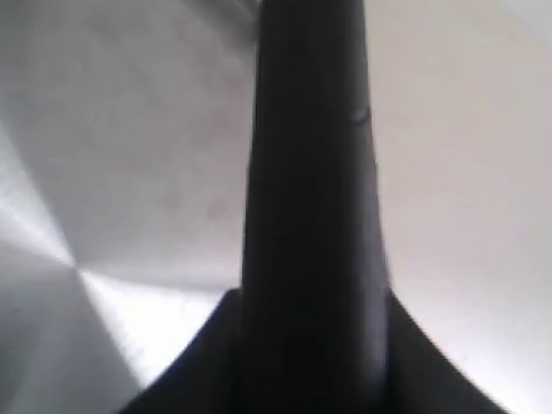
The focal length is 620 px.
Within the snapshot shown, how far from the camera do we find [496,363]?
342 millimetres

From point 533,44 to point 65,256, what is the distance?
0.498m

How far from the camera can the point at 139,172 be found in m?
0.199

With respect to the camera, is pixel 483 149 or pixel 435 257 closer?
pixel 435 257

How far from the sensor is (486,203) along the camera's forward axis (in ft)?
1.274

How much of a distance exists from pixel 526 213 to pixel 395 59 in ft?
0.527

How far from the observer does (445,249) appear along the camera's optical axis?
1.098 ft

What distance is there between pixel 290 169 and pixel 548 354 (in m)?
0.364

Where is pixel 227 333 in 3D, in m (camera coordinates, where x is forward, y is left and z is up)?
(0.094, 0.007, -0.019)

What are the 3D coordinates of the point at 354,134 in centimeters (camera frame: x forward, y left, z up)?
(9.2, -1.2, 1.1)

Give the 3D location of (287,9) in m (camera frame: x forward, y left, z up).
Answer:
(0.098, -0.002, 0.032)

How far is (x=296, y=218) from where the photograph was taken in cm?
8.5

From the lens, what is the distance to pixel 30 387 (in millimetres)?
161

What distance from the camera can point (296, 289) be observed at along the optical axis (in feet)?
0.269

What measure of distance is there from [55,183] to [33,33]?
4.5cm

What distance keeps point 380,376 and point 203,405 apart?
23 mm

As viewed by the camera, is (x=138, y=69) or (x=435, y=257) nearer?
(x=138, y=69)

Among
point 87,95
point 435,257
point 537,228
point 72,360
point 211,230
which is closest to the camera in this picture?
point 72,360

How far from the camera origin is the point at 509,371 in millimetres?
350

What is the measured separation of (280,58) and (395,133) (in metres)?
0.242

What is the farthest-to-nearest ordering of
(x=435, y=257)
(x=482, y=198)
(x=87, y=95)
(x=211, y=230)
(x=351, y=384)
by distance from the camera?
(x=482, y=198)
(x=435, y=257)
(x=211, y=230)
(x=87, y=95)
(x=351, y=384)

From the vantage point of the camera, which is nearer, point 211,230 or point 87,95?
point 87,95

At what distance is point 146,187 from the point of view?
0.655 feet
